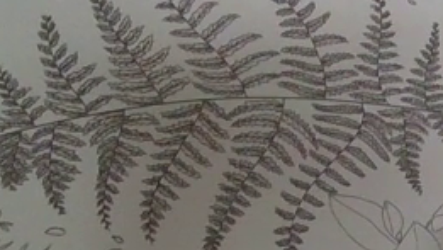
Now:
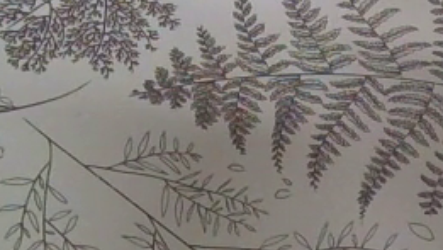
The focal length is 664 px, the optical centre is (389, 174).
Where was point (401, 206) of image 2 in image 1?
[255, 248]
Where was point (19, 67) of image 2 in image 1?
out of view
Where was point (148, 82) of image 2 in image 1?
out of view
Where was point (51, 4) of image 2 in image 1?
out of view
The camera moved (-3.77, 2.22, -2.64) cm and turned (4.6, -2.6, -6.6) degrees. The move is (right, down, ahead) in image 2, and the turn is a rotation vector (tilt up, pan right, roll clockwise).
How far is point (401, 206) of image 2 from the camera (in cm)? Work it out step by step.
Match in image 1: (255, 248)
Lens distortion: small
With the camera's turn undone = (255, 248) rotated by (-4.6, 2.6, 6.6) degrees = (274, 287)
Shift in x = 274 − 401 = -127 px
Pixels from centre = 274 − 389 = -115 px
Depth = (focal length × move right − pixels from centre × move ahead) ÷ shift = (664 × (-3.77) − (-115) × (-2.64)) ÷ (-127) = (-2503.28 − 303.6) ÷ (-127) = -2806.88 ÷ (-127) = 22.1 cm
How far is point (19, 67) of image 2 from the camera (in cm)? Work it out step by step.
Match in image 1: out of view, so can't triangulate
Depth by eye ≈ 20.7 cm
